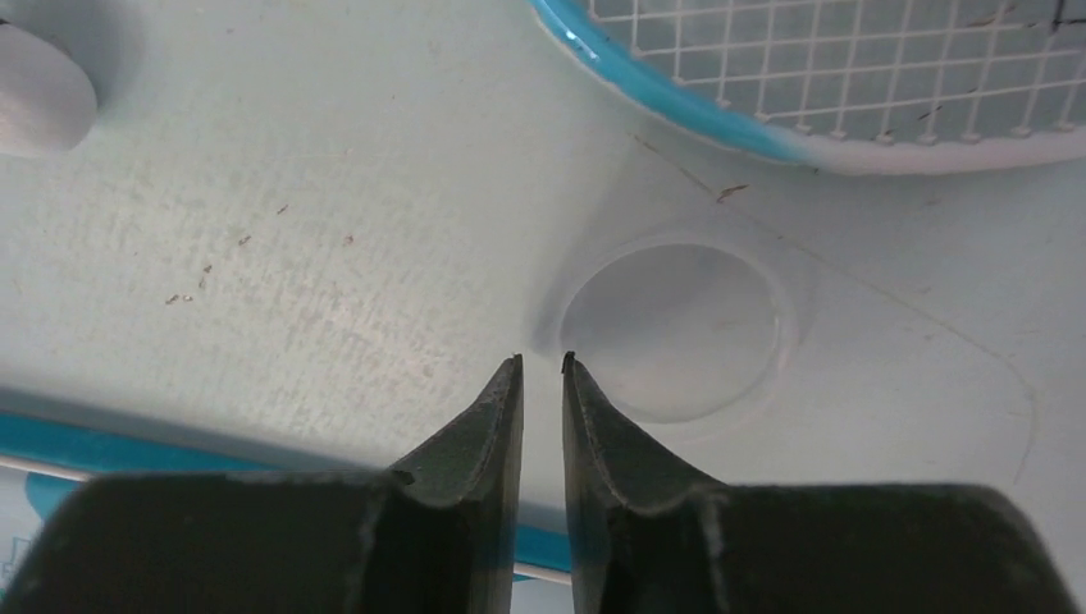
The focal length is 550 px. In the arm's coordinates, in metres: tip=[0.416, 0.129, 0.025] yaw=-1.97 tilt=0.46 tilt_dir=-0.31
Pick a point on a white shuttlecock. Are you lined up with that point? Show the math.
White shuttlecock: at (46, 90)
Going straight down, the gripper lands at: (543, 351)
Error right in the picture ≈ -0.105 m
Error up in the picture ≈ 0.071 m
Picture right, in the arm's axes = (cos(yaw), sin(yaw)) = (cos(-1.97), sin(-1.97)) = (-0.389, -0.921)
Picture up, in the arm's axes = (-sin(yaw), cos(yaw)) = (0.921, -0.389)
Move = error right * picture right + error up * picture up = -0.105 * (-0.389, -0.921) + 0.071 * (0.921, -0.389) = (0.106, 0.069) m
New position = tip + move = (0.416, 0.129) + (0.106, 0.069) = (0.522, 0.198) m
Length of the move = sqrt(0.106^2 + 0.069^2) = 0.126 m
Lined up (within 0.02 m)? 0.126 >= 0.02, so no
